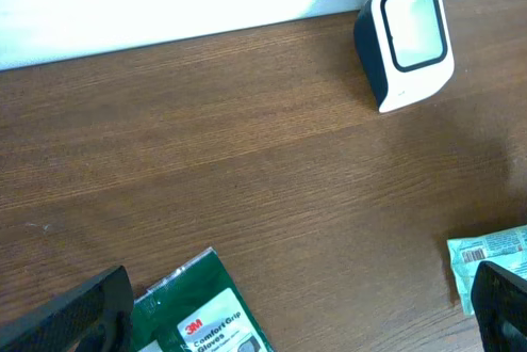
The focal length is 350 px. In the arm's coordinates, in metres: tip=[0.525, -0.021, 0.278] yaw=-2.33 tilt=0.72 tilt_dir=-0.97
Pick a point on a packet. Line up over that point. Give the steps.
Packet: pixel (191, 316)
Where the gripper would land: (253, 254)
Offset right in the image ≈ -0.059 m
Offset up in the image ≈ -0.059 m
Image right, in the arm's axes = (cos(yaw), sin(yaw)) = (cos(-2.33), sin(-2.33)) = (-0.688, -0.725)
Image up, in the arm's axes = (-sin(yaw), cos(yaw)) = (0.725, -0.688)
Move = offset right · image right + offset up · image up = -0.059 · (-0.688, -0.725) + (-0.059) · (0.725, -0.688) = (-0.002, 0.083) m
Target = tip + move = (0.525, -0.021) + (-0.002, 0.083) = (0.523, 0.062) m
Distance to move = √((-0.002)² + 0.083²) = 0.083 m
Lined up to begin with (within 0.02 m)? 0.083 ≥ 0.02, so no
